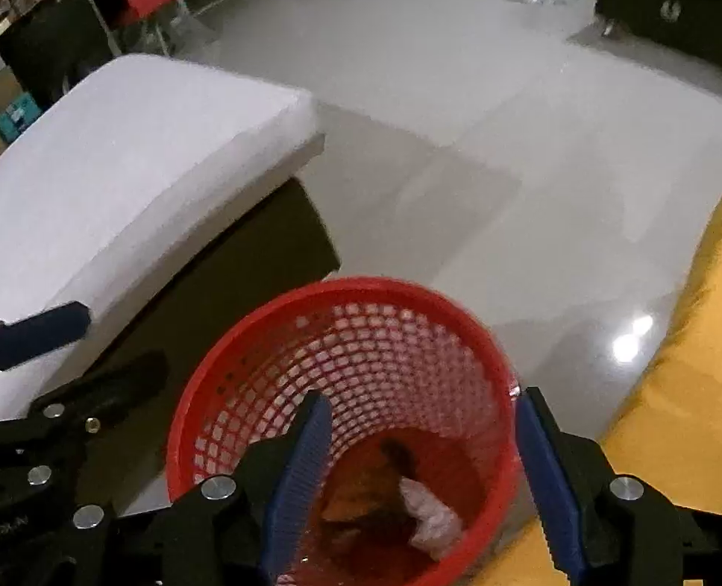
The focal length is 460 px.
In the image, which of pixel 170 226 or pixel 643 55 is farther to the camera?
pixel 643 55

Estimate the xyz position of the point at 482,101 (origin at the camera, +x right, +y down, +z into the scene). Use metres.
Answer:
(0.300, -0.490, 1.074)

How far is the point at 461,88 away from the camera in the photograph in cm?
114.1

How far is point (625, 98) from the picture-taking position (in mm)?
940

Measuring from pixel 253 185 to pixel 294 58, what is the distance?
1.396m

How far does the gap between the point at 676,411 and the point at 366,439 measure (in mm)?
278

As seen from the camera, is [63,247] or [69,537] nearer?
[69,537]

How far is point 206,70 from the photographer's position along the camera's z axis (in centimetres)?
57.5

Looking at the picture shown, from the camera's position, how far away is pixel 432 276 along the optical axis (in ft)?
2.608

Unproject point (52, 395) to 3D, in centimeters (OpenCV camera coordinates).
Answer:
(-10.0, 3.2, 12.1)

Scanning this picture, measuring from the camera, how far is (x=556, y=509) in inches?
2.95

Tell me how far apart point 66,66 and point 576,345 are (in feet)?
7.835

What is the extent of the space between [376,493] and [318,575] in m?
0.087

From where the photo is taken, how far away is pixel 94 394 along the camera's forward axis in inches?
5.12

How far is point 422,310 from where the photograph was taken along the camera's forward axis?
0.285 metres

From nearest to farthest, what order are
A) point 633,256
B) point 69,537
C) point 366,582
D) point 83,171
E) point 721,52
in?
1. point 69,537
2. point 366,582
3. point 83,171
4. point 633,256
5. point 721,52

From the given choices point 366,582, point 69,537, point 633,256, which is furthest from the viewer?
point 633,256

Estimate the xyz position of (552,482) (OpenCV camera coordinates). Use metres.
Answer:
(0.037, 0.038, 0.079)

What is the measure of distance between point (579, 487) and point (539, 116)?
1079mm

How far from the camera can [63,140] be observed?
2.016 feet

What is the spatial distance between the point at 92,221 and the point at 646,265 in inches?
31.90

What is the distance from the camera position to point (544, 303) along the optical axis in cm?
69.6

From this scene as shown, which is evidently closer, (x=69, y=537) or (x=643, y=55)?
(x=69, y=537)
